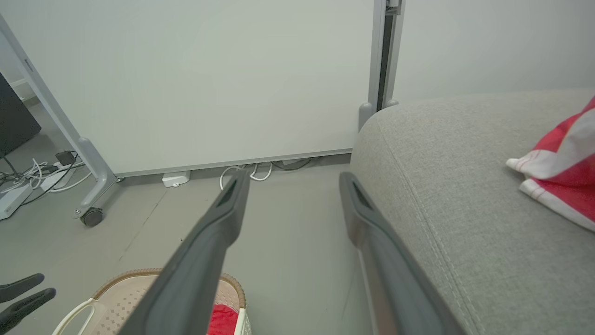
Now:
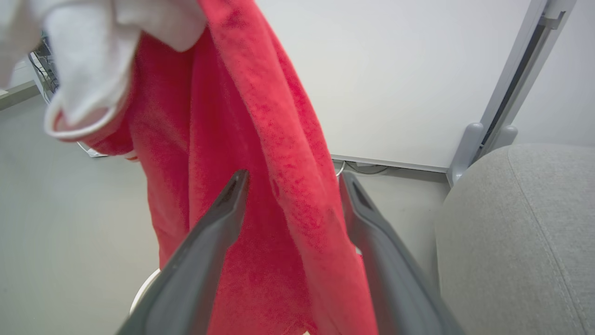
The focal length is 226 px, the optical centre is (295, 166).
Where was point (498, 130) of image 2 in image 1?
[384, 105]
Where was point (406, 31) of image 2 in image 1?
[285, 34]
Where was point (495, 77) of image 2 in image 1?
[367, 61]
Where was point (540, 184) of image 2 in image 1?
[395, 131]
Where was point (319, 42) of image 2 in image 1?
[212, 55]
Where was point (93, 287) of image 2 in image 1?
out of view
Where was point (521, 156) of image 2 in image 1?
[385, 115]
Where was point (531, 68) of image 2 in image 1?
[391, 49]
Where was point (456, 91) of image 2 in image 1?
[342, 79]
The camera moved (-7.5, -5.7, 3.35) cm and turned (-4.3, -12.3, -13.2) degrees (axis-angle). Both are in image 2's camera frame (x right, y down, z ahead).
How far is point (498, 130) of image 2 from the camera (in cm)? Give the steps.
In image 1: (384, 105)
Lens distortion: too large to triangulate
Depth by eye ≈ 57.2 cm
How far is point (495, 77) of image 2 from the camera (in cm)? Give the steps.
In image 1: (367, 61)
Lens distortion: too large to triangulate
Depth by eye ≈ 50.2 cm
